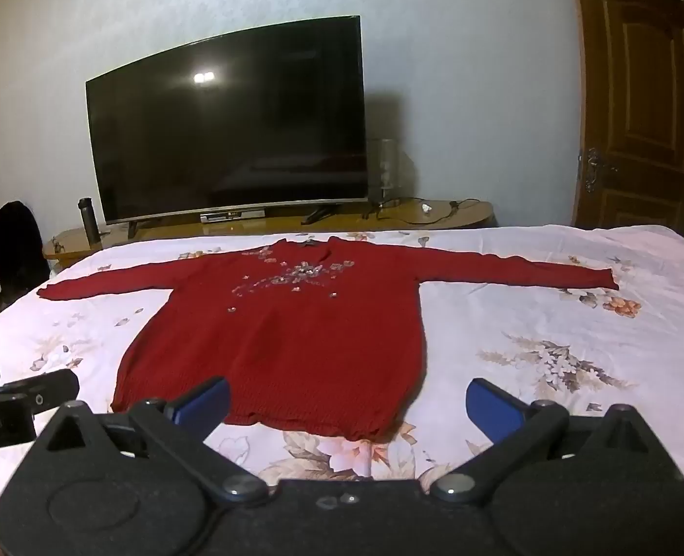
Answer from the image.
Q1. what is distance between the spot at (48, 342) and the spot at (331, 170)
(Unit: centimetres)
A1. 104.7 cm

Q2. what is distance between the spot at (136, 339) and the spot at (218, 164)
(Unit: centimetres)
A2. 99.1 cm

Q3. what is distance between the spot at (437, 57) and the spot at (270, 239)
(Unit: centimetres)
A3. 108.8 cm

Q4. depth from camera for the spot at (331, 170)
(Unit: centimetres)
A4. 127.0 cm

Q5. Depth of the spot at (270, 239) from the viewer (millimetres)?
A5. 870 mm

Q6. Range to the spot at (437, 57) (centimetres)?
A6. 128.1 cm

